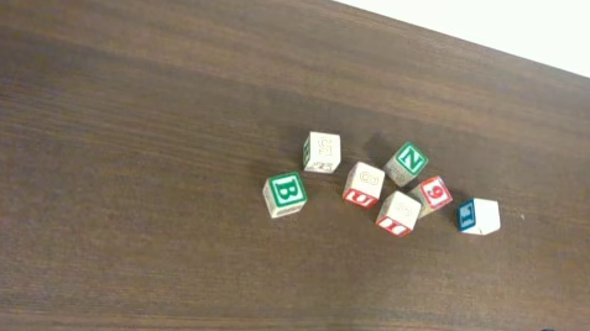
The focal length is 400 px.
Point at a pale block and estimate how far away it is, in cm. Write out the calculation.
Position in the image: (322, 143)
Opposite edges: (322, 132), (322, 172)
Apparent size = 172 − 132 = 40 px
Actual size ≈ 3.9 cm
Distance from the camera = focal length × actual size / apparent size = 400 × 3.9 / 40 = 39.0 cm
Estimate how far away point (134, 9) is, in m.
0.408
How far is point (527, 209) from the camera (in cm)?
49.0
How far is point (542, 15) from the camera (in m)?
0.510
